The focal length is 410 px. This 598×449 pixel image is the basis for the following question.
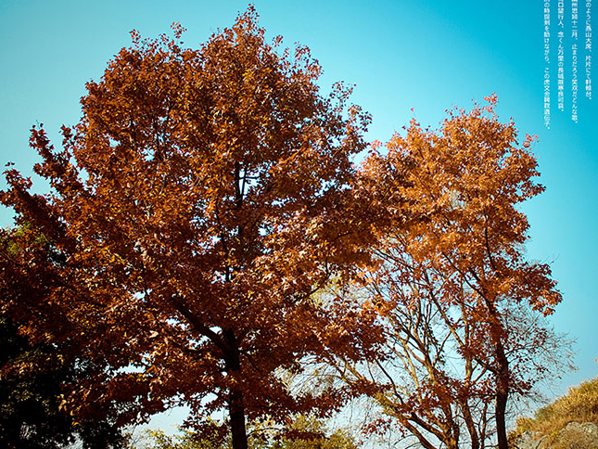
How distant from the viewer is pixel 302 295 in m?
7.54

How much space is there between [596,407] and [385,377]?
25.3 feet

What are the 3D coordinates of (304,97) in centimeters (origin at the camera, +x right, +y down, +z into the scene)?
(14, -280, 907)

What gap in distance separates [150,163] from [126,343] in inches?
123

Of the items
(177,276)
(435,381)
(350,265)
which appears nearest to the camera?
(177,276)

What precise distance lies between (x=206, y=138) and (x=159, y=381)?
4352 mm

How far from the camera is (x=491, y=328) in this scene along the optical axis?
9198 millimetres

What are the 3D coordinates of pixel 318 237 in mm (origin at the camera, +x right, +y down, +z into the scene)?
(330, 205, 6768)

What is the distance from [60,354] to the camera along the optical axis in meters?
7.35

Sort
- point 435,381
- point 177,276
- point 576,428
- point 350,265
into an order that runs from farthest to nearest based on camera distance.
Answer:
point 576,428
point 435,381
point 350,265
point 177,276

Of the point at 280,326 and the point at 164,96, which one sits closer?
the point at 280,326

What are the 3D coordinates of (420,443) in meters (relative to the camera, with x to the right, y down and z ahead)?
(3.11, 5.59, 10.36)

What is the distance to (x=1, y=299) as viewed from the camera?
23.3 ft

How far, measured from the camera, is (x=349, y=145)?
8.67m

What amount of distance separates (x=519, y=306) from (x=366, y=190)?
6.22m

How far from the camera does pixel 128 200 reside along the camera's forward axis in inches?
255

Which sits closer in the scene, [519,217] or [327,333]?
[327,333]

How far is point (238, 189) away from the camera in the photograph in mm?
8751

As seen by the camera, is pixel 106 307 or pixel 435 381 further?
pixel 435 381

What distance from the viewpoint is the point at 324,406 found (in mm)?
7680

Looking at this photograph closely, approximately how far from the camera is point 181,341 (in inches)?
266

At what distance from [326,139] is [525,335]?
7.21 metres

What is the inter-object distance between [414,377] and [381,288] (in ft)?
8.29
